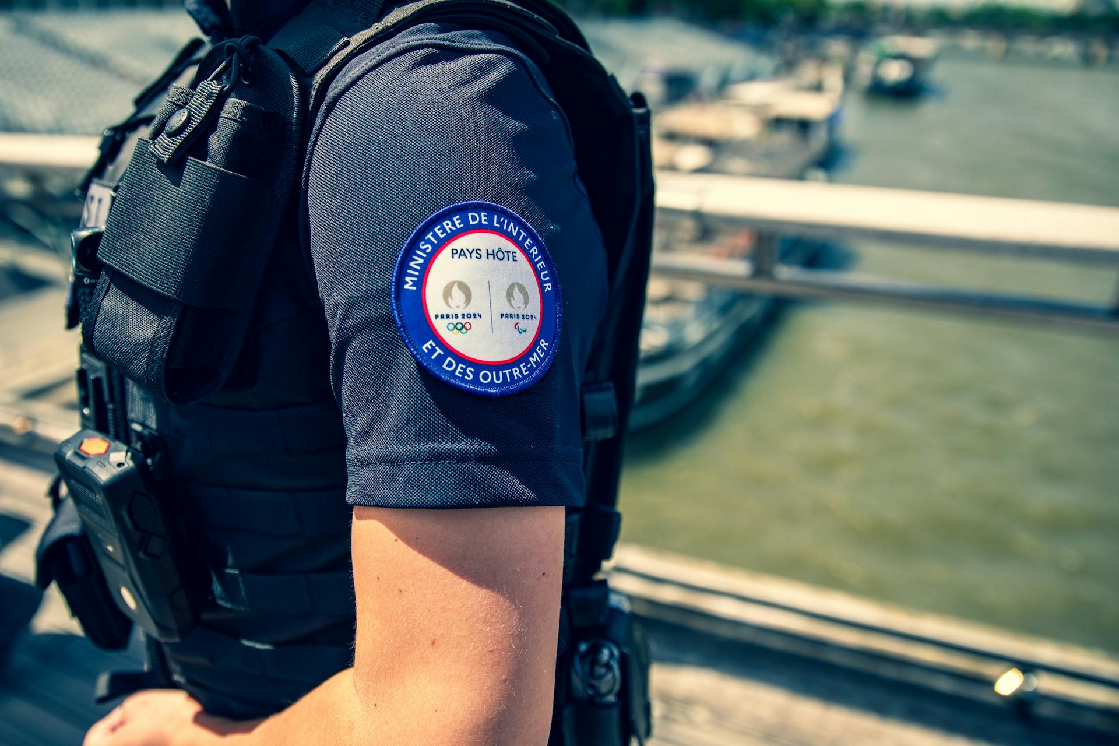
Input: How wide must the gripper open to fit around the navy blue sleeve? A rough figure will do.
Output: 12 cm.
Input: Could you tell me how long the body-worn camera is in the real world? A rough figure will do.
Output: 13 cm.
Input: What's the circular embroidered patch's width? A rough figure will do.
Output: 8 cm.
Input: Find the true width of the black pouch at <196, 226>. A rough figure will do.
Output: 7 cm.
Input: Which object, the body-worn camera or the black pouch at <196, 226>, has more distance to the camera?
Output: The body-worn camera.
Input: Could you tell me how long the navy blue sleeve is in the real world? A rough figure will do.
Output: 20 cm.
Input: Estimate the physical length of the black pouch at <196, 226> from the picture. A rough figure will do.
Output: 17 cm.
